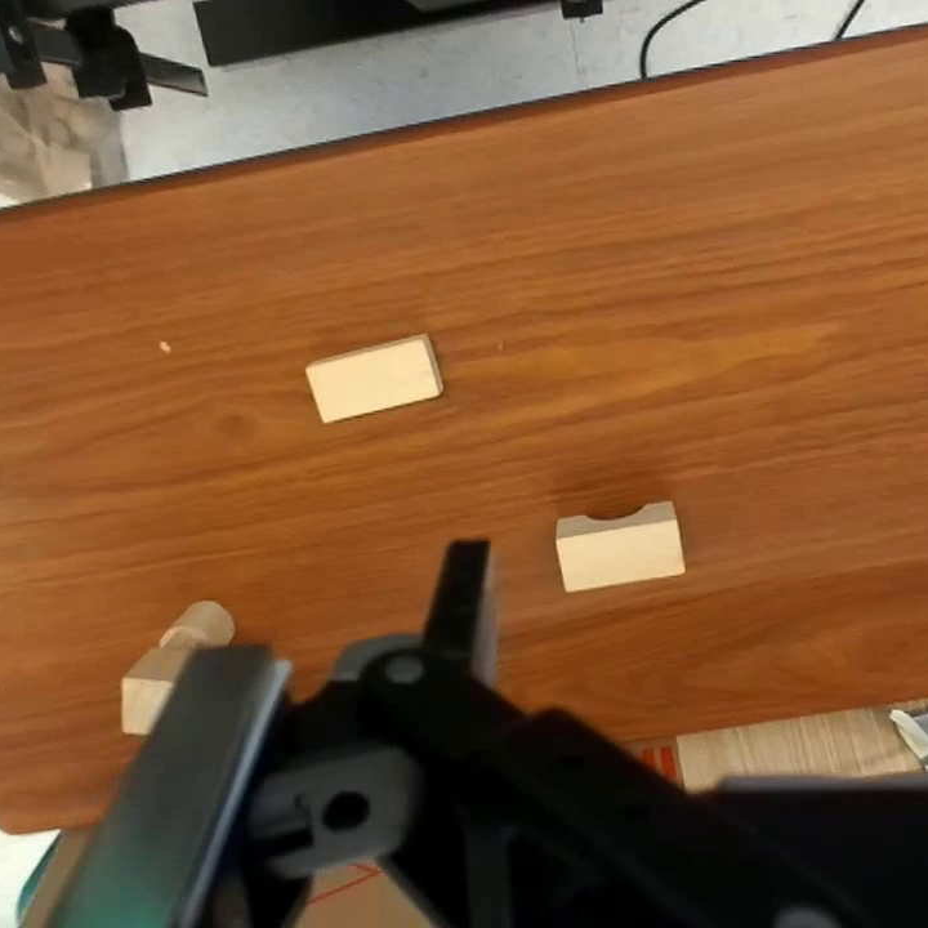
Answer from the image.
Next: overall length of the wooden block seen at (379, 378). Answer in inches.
around 2.4 in
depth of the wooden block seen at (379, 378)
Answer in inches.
About 18.2 in from the camera.
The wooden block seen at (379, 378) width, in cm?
3.1 cm, roughly.
